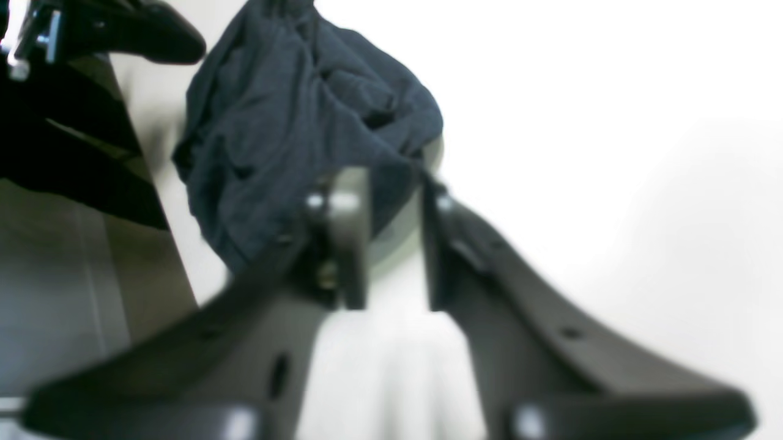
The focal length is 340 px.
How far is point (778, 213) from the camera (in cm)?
15.5
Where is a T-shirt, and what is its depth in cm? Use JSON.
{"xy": [293, 121], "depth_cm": 18.0}
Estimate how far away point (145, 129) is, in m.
0.34
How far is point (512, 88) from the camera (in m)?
0.21
